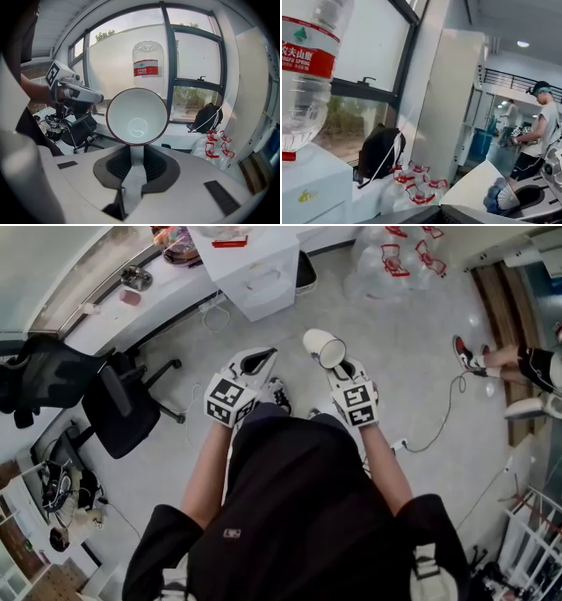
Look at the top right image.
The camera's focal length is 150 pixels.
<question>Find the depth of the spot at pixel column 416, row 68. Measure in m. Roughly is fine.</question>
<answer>Approx. 1.50 m.</answer>
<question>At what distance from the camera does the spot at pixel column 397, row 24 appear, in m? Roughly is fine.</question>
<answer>Approx. 1.29 m.</answer>
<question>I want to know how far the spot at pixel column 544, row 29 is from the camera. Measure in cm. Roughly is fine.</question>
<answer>Approx. 194 cm.</answer>
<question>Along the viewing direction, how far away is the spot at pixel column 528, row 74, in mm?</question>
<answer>Approx. 4730 mm.</answer>
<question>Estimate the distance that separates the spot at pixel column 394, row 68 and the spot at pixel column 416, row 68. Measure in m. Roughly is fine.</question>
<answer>Approx. 0.22 m.</answer>
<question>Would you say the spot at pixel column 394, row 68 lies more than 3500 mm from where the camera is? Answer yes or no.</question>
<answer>No.</answer>
